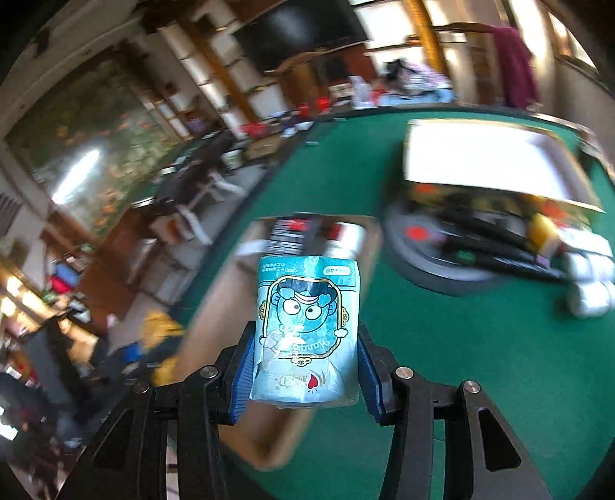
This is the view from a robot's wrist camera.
Asked which side of the gold-edged lid the pale blue cartoon-face packet @ (308, 331) is on, which answer would be the truth, right or left?
Answer: left
Scanning the photo bottom row first and moving up, which gets encountered later, the pale blue cartoon-face packet @ (308, 331) or the gold-edged lid?
Answer: the gold-edged lid
Rebuilding this photo as paper cutout layers, should the gold-edged lid be placed in front of the pale blue cartoon-face packet @ (308, 331)?
Answer: no
For the longest reach from an image edge to the gold-edged lid, should the arm enter from the right or left edge?
Answer: left
Of the statements the gold-edged lid is nearer or the pale blue cartoon-face packet @ (308, 331) is nearer, regarding closeness to the lens, which one is an error?
Answer: the gold-edged lid is nearer
If the items were listed from top to bottom as they appear in the image, would the pale blue cartoon-face packet @ (308, 331) come after the gold-edged lid?
Answer: yes
